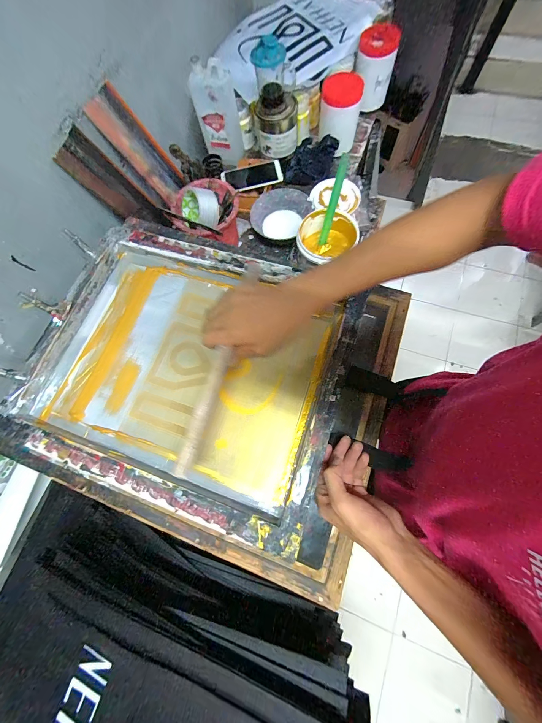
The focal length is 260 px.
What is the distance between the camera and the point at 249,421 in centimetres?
41.4

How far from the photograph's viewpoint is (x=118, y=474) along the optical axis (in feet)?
1.210

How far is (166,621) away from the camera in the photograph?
339 mm

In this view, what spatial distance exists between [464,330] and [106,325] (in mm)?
1598

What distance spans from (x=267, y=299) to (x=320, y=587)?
1.294 feet

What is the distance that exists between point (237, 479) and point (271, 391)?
13.9cm

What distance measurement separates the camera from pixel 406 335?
1390mm

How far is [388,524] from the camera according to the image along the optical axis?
0.295 m

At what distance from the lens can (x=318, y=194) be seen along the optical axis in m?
0.693

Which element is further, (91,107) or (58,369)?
(91,107)

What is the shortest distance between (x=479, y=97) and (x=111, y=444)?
2802mm

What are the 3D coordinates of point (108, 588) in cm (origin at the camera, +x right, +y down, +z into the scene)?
(-21.6, 30.3, 35.0)

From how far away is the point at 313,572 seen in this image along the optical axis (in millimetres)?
366

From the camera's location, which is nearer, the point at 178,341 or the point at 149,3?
the point at 178,341

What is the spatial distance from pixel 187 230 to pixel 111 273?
0.609ft

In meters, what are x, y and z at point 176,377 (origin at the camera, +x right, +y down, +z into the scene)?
(-0.159, 0.027, 0.443)

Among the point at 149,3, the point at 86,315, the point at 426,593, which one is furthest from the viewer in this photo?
the point at 149,3

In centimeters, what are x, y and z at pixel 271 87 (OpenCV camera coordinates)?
(0.1, -64.9, 62.2)

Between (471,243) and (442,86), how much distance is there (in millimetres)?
2428

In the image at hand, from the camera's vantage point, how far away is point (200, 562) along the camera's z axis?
0.460m

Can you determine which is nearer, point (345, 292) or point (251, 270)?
point (345, 292)

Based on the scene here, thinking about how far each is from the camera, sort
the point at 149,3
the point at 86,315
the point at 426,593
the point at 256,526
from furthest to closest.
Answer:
the point at 149,3 → the point at 86,315 → the point at 256,526 → the point at 426,593

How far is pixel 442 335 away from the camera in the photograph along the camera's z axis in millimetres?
1378
